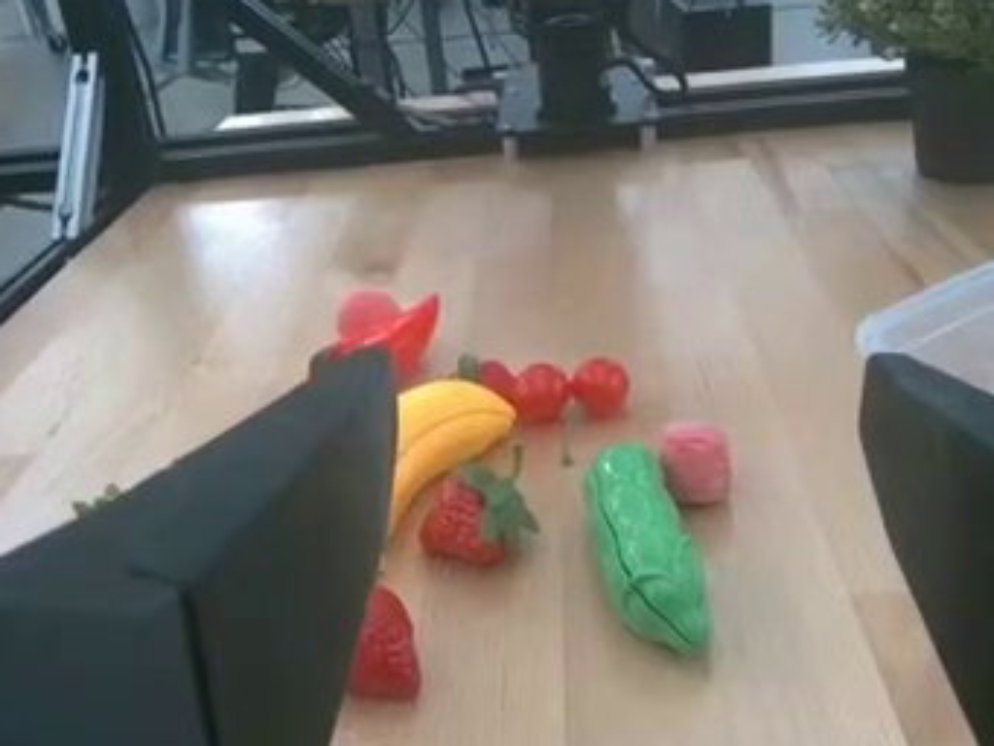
Prompt: Once the picture is rotated 180 degrees, which would have the larger top-origin y pixel value, the yellow banana at (456, 418) or the strawberry at (386, 665)?
Response: the yellow banana

Prompt: Which direction in the picture, right or left, would the yellow banana at (456, 418) travel if it were pushed directly toward the gripper?
Response: right

Prompt: In image coordinates where y increases downward, which object has the smaller y value: the yellow banana at (456, 418) or the strawberry at (386, 665)?
Response: the yellow banana

